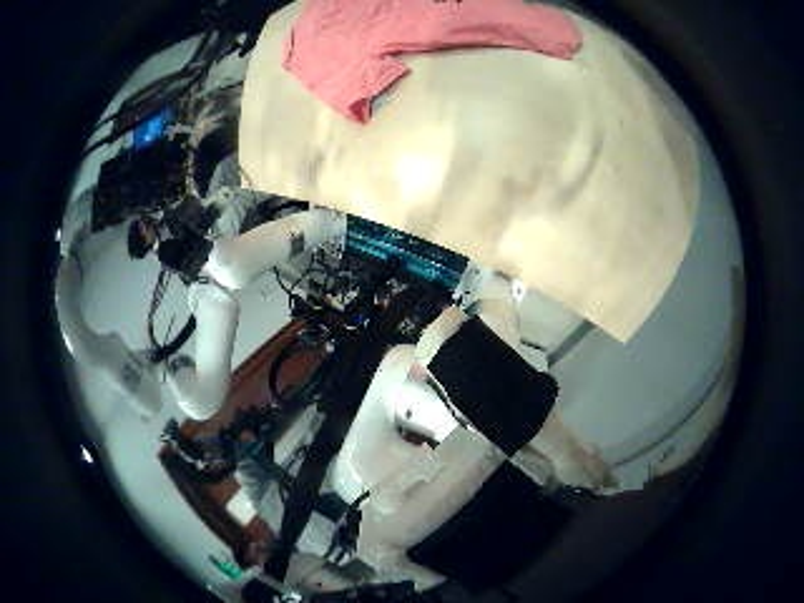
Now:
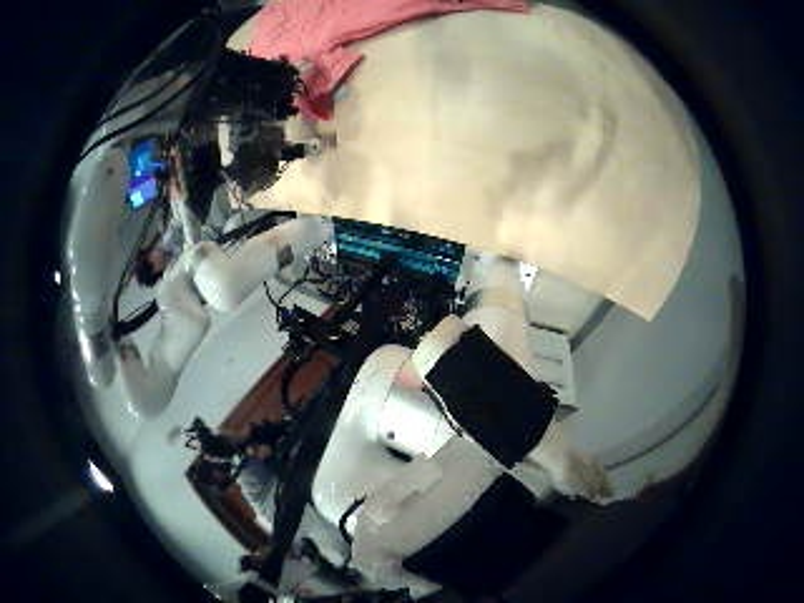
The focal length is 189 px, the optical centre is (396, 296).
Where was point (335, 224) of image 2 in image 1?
[348, 221]
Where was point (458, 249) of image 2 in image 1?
[461, 261]
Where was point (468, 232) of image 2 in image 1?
[472, 244]
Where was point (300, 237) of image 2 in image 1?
[313, 228]
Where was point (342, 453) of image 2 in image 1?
[364, 428]
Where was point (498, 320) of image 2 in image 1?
[496, 323]
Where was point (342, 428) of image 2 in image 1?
[364, 405]
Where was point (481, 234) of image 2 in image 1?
[483, 247]
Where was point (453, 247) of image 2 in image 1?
[452, 257]
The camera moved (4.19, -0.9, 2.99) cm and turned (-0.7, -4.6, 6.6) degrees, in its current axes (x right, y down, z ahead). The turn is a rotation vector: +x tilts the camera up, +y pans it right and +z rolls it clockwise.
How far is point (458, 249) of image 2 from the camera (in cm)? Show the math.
Same point in image 1: (461, 261)
Lens distortion: small
With the camera's turn undone = (461, 261) rotated by (0.7, 4.6, -6.6) degrees = (474, 249)
Disparity in x = 474 - 458 = 16 px
Pixels from centre = 474 - 396 = 78 px
Depth = (focal length * move right - pixels from centre * move ahead) / disparity = (189 * 4.19 - 78 * 2.99) / 16 = (791.91 - 233.22) / 16 = 558.69 / 16 = 34.9 cm
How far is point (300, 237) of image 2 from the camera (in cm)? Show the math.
Same point in image 1: (313, 228)
Lens distortion: too large to triangulate
Estimated depth ≈ 39.7 cm
